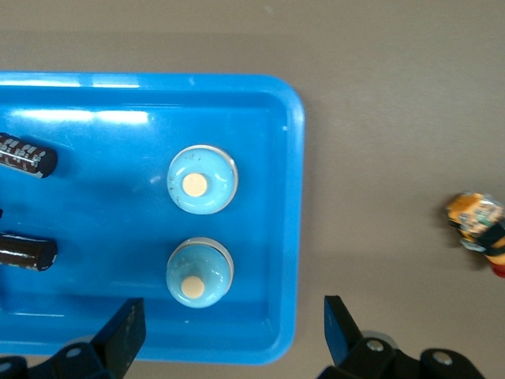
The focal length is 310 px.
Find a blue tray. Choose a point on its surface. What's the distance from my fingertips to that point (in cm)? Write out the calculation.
Where the fingertips would meet: at (234, 302), depth ≈ 16.4 cm
Blue tray: at (116, 128), depth ≈ 28.8 cm
Ahead = object depth - fingertip depth = 28.8 - 16.4 = 12.4 cm
Right of the fingertips ≈ -12.0 cm
Down from the fingertips ≈ -11.9 cm
Total distance = sqrt(ahead^2 + right^2 + down^2) = sqrt(12.4^2 + (-12.0)^2 + (-11.9)^2) = 21.0 cm
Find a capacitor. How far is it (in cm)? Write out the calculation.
Position in the image: (37, 161)
Opposite edges: (20, 171), (30, 143)
Apparent span = sqrt((30 - 20)^2 + (171 - 143)^2) = 30 px
Real span ≈ 2.6 cm
Distance from the camera = focal length * real span / apparent span = 310 * 2.6 / 30 = 26.9 cm
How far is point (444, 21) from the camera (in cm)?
26.5
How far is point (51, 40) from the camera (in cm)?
28.0
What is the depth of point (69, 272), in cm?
31.2
